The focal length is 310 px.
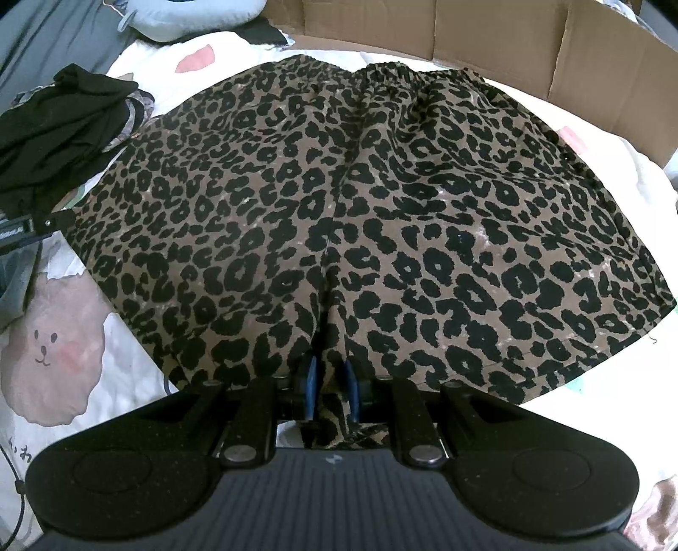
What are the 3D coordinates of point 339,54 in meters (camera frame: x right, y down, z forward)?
(0.008, -0.366, 0.407)

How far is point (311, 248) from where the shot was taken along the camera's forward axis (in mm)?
235

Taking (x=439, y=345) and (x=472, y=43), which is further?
(x=472, y=43)

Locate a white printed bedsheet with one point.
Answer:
(63, 360)

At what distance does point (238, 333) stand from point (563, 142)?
15.18 inches

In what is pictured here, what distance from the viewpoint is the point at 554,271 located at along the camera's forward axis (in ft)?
0.66

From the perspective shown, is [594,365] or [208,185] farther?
[208,185]

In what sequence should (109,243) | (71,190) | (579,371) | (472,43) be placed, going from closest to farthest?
(579,371)
(109,243)
(71,190)
(472,43)

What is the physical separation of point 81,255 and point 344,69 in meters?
0.41

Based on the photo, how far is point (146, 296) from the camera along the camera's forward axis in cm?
23.2

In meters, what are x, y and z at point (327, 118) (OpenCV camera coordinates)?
(-0.008, -0.172, 0.297)

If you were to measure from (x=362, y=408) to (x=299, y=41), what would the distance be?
2.261 feet

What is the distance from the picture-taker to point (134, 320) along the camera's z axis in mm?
223

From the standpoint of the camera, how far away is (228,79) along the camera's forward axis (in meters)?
0.34

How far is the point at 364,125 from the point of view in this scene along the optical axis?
274 millimetres

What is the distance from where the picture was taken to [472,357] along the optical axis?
7.32 inches

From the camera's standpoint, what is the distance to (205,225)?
0.26m

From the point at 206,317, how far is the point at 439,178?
0.22m
